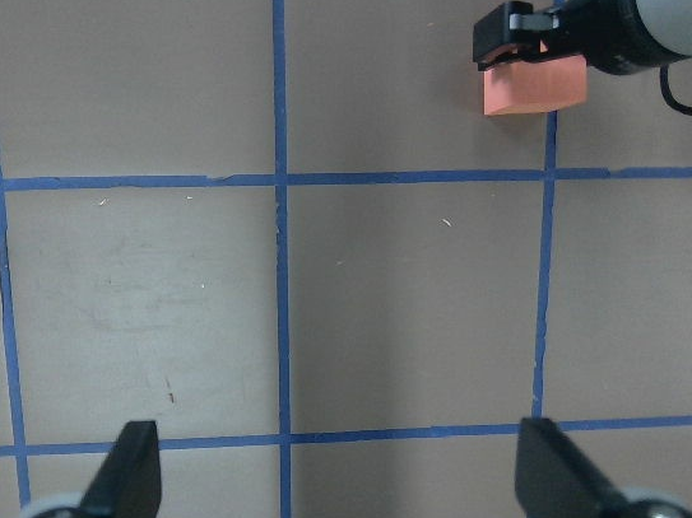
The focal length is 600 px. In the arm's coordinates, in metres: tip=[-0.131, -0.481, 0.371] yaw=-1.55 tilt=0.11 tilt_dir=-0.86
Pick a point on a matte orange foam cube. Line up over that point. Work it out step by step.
Matte orange foam cube: at (555, 84)
Going straight down, the gripper lands at: (281, 273)
Offset right in the picture ≈ 0.210 m
Offset up in the picture ≈ 0.149 m
Picture right, in the arm's axes = (cos(yaw), sin(yaw)) = (cos(-1.55), sin(-1.55)) = (0.021, -1.000)
Picture up, in the arm's axes = (-sin(yaw), cos(yaw)) = (1.000, 0.021)
Move = offset right * picture right + offset up * picture up = 0.210 * (0.021, -1.000) + 0.149 * (1.000, 0.021) = (0.153, -0.207) m
Goal = tip + move = (-0.131, -0.481) + (0.153, -0.207) = (0.022, -0.688) m
Length of the move = sqrt(0.153^2 + (-0.207)^2) = 0.257 m
Lined up before moving (within 0.02 m)? 0.257 >= 0.02, so no
